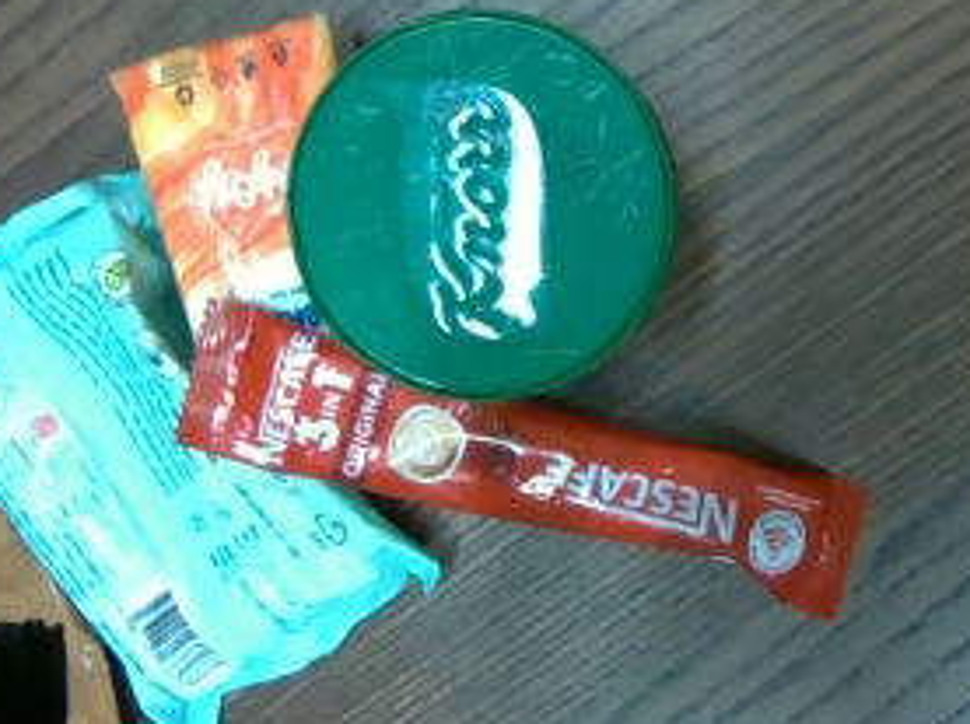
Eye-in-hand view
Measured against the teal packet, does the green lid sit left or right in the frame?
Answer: Right
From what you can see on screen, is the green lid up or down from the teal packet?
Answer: Up
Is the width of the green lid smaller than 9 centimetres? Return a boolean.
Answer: True
